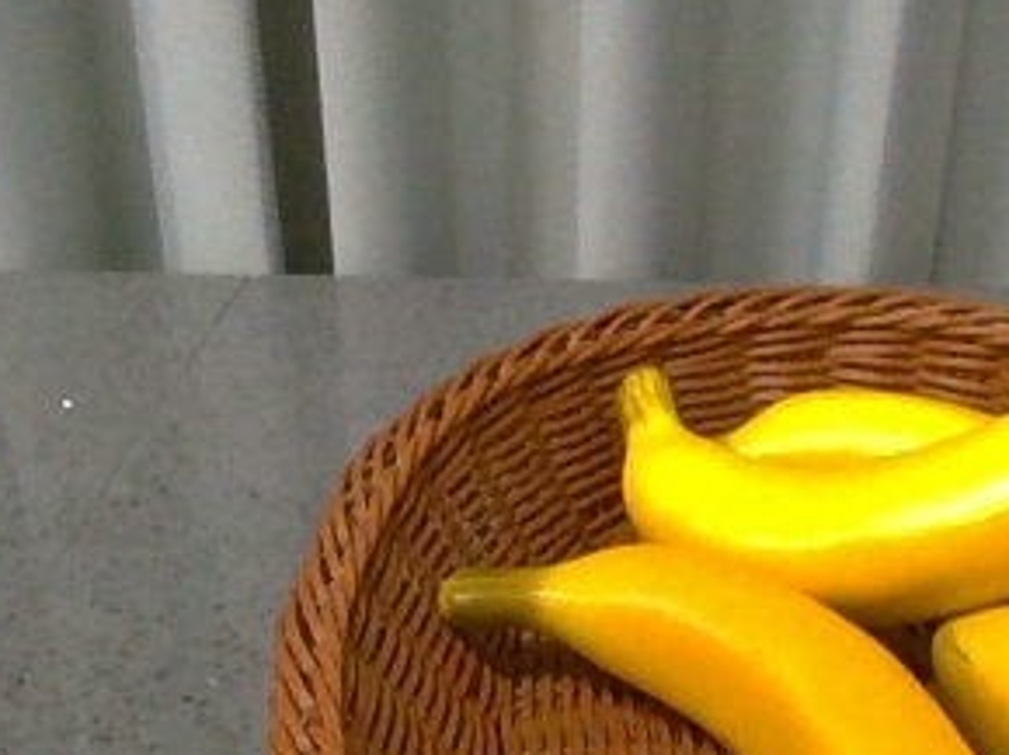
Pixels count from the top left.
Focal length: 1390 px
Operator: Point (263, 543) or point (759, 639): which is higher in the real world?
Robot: Point (759, 639)
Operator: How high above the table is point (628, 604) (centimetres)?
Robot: 4.1 centimetres
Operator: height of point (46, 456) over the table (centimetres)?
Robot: 0.0 centimetres
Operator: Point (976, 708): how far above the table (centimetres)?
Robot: 2.6 centimetres
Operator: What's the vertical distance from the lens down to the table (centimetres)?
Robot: 23.1 centimetres
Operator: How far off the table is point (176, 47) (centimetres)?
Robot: 9.8 centimetres
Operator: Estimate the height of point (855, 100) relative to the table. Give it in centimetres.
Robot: 7.4 centimetres
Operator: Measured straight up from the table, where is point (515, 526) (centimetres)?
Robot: 2.8 centimetres
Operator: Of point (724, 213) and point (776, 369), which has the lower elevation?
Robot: Point (724, 213)
